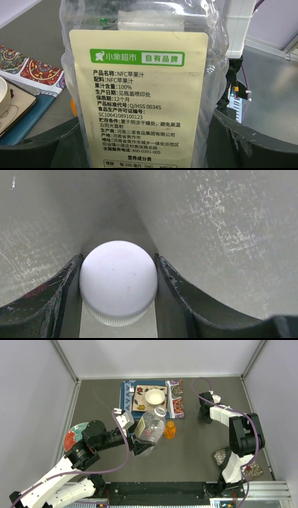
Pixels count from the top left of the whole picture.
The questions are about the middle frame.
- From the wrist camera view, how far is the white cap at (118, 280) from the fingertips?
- Distance is 25mm.
